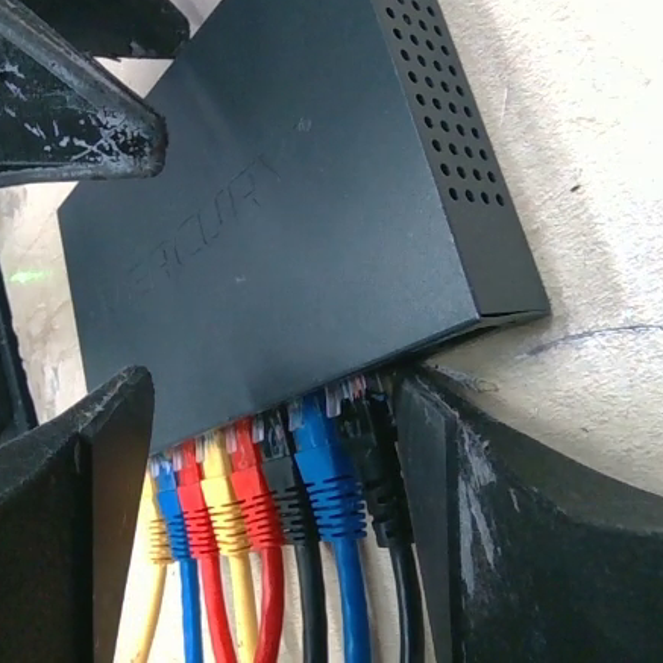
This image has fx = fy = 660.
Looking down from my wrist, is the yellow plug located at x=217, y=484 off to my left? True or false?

True.

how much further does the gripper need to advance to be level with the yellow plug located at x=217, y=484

About 0.7 centimetres.

